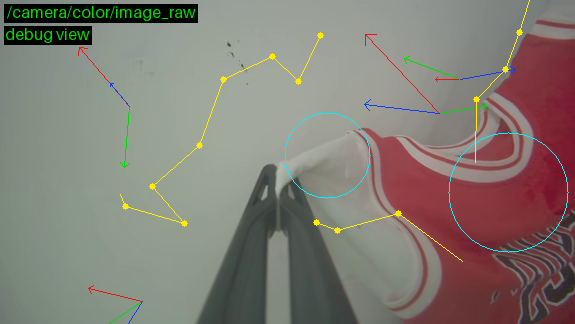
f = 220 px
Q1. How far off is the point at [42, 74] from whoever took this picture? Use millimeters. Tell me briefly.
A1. It's about 186 millimeters away.

